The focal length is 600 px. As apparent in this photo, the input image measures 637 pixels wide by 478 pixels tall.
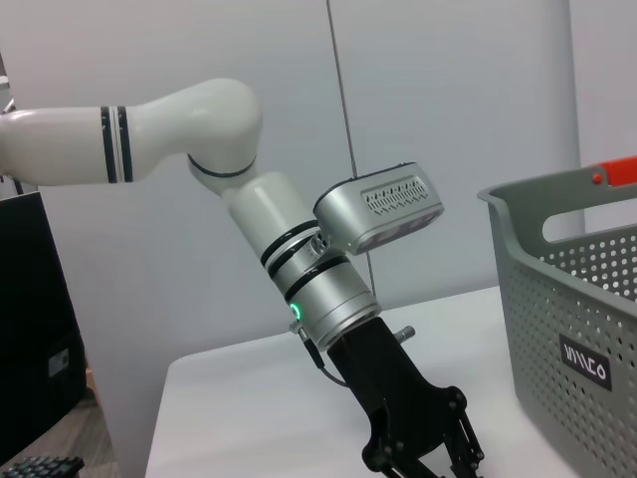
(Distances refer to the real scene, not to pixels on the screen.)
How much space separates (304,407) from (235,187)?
0.248m

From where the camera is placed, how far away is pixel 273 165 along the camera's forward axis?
80.9cm

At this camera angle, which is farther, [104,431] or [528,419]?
[104,431]

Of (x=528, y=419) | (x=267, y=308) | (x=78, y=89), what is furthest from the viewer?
(x=267, y=308)

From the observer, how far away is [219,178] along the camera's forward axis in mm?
511

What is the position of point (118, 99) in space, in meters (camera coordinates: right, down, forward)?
(-0.259, -0.180, 0.766)

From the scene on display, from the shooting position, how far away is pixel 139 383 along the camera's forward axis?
0.857 m

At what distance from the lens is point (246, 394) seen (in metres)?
0.676

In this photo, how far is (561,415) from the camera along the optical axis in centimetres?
44.8

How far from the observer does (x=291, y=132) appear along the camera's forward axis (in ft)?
2.631

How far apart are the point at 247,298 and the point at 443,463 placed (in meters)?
0.419

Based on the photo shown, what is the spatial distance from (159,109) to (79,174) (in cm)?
7.9

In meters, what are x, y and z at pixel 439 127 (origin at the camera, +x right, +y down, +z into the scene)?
(0.157, -0.155, 0.825)

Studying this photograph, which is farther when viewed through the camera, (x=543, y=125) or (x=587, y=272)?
(x=543, y=125)

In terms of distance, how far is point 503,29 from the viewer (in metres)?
0.803

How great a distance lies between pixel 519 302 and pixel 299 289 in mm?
177

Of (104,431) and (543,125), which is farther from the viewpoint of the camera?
(104,431)

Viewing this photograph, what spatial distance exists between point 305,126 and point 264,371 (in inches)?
12.68

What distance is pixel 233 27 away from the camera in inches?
29.95

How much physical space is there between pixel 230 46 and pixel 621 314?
58.9 cm

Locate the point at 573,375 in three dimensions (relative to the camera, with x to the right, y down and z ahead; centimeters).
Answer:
(17.1, 9.2, 41.7)

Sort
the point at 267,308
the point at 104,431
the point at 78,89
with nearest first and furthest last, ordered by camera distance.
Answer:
1. the point at 78,89
2. the point at 267,308
3. the point at 104,431

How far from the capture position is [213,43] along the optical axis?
2.503 feet
